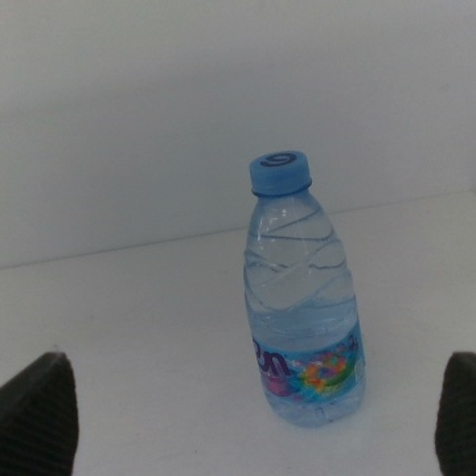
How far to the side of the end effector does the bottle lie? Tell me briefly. Something like 3.2 cm right.
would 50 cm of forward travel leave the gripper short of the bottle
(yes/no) no
